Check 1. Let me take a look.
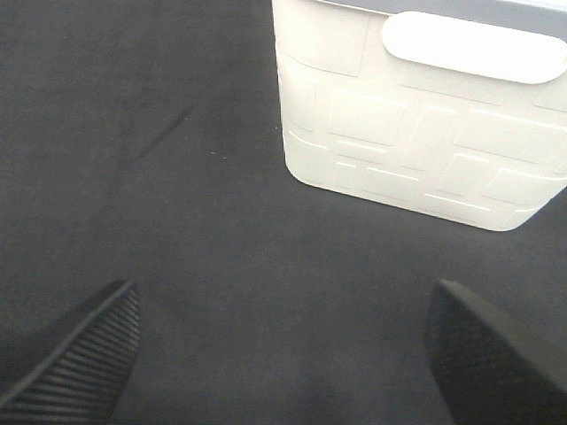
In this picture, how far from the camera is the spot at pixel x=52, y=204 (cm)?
About 37.8cm
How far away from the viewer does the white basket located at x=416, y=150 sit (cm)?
About 30.7cm
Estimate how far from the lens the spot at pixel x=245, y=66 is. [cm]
About 47.9cm
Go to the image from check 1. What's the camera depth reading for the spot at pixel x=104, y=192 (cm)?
About 38.5cm
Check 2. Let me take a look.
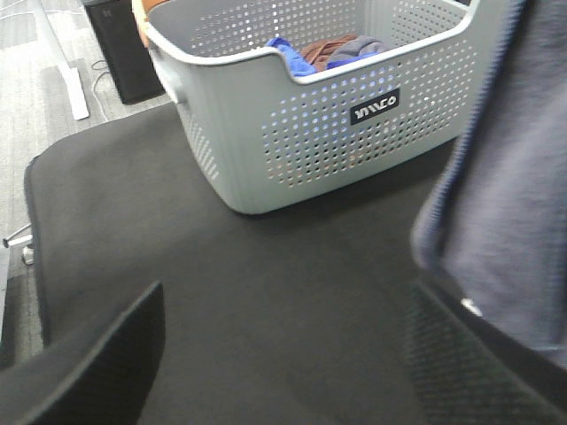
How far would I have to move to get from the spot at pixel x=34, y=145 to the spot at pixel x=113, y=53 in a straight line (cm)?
About 54.8cm
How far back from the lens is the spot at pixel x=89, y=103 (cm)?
About 224.7cm
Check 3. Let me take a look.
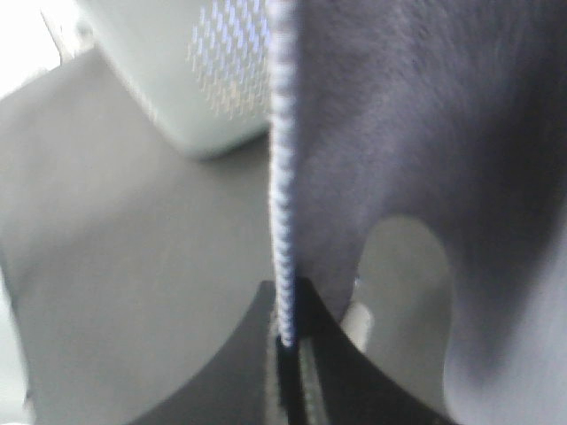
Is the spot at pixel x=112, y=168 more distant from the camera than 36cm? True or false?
True
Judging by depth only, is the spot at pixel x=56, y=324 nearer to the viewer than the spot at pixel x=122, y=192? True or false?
True
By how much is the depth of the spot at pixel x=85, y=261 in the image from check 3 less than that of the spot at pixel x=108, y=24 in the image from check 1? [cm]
12.3cm
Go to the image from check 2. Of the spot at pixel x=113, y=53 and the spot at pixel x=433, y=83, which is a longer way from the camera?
The spot at pixel x=113, y=53
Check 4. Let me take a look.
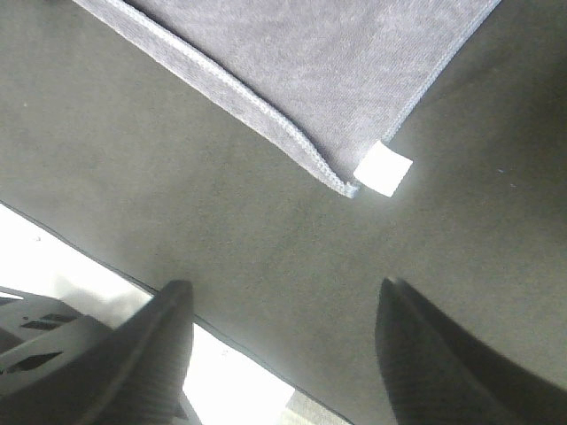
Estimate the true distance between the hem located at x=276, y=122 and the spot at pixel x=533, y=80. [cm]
About 14.2cm
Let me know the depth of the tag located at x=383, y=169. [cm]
About 26.7cm
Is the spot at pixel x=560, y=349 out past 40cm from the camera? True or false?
False
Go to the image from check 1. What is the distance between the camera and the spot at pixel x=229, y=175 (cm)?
About 39.7cm
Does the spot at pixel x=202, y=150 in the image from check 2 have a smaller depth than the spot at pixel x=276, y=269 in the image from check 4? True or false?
False
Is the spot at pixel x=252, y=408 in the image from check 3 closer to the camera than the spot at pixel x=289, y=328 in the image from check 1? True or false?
True
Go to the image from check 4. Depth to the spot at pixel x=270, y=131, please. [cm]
About 27.7cm
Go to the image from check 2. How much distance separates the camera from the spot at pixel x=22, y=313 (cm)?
About 133.5cm
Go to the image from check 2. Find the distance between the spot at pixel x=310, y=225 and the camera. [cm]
About 47.1cm
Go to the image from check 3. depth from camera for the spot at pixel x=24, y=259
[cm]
About 41.3cm
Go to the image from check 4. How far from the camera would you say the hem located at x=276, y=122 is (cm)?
About 27.3cm
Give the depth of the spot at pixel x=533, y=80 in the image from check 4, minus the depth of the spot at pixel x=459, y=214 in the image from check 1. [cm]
-12.3cm
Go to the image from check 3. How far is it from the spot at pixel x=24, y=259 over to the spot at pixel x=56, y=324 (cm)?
About 8.6cm
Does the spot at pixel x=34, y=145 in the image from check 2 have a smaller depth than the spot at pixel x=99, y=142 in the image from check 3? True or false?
False
